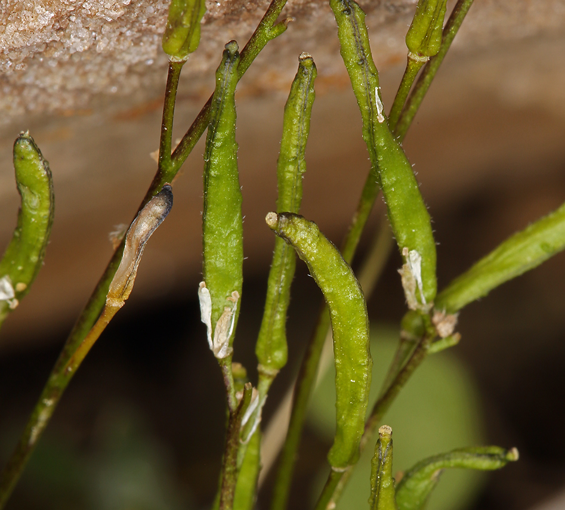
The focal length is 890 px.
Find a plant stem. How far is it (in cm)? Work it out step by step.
Pixel: (349, 250)
Endpoints: (271, 508), (460, 0)
Size in the image = sqrt((460 - 271)^2 + (508 - 0)^2) = 542 px
True size: about 2.2 cm
Depth = focal length * true size / size in the image = 890 * 2.2 / 542 = 3.6 cm
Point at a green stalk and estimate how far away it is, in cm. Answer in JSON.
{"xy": [382, 410], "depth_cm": 3.4}
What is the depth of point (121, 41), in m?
0.036
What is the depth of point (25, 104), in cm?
3.9
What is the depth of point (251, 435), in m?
0.033
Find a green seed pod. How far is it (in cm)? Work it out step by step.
Pixel: (286, 203)
Endpoints: (269, 373), (305, 55)
Size in the image = sqrt((305 - 269)^2 + (373 - 55)^2) = 320 px
True size: about 1.1 cm
Depth = focal length * true size / size in the image = 890 * 1.1 / 320 = 3.1 cm
